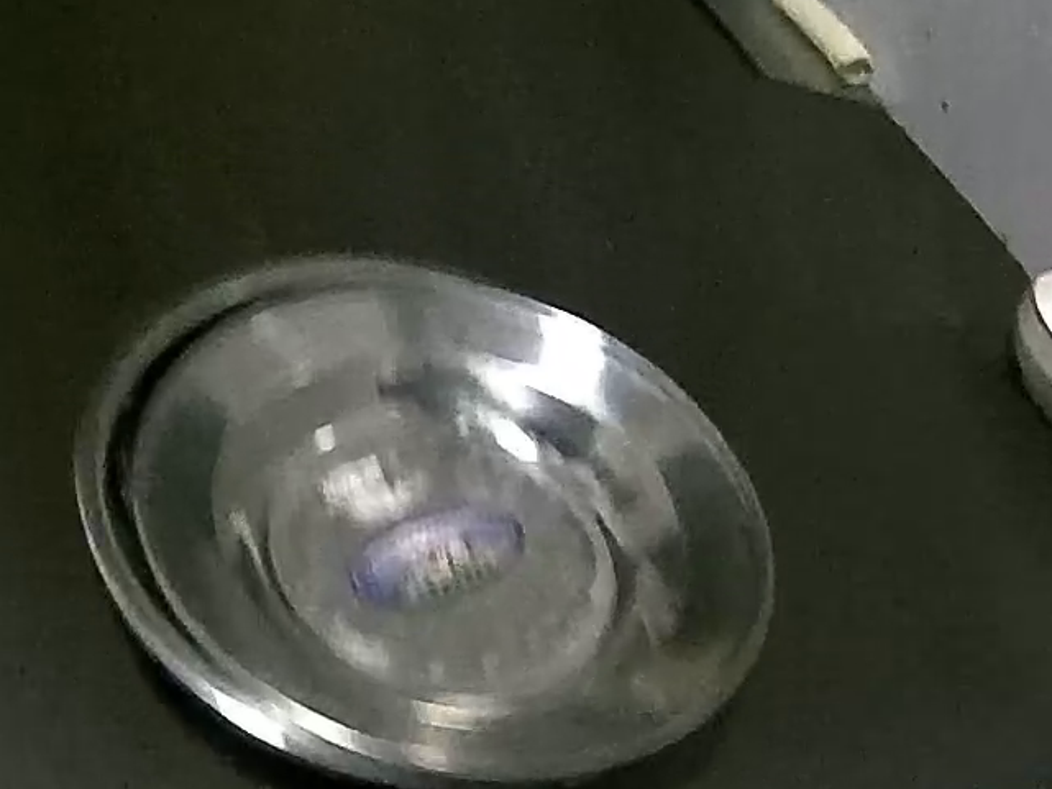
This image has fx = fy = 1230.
### Looking at the steel bowl at x=416, y=524, how wide is it, in cm? Roughly is fine. Tell me briefly.
Somewhere near 17 cm.

### Tell me the distance from the viewpoint to the steel bowl at x=416, y=524. Use cm. Roughly is fine. Tell me briefly.
Somewhere near 31 cm.

